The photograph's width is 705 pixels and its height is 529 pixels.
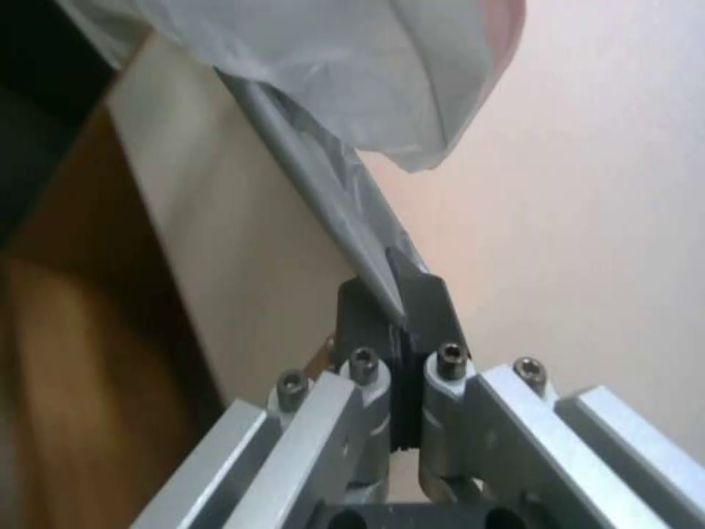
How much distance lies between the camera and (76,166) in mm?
462

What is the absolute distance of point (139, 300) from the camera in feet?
2.021

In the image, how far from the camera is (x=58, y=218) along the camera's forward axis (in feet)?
1.602

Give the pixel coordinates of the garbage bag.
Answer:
[352, 81]

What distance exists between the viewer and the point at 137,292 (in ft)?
2.034
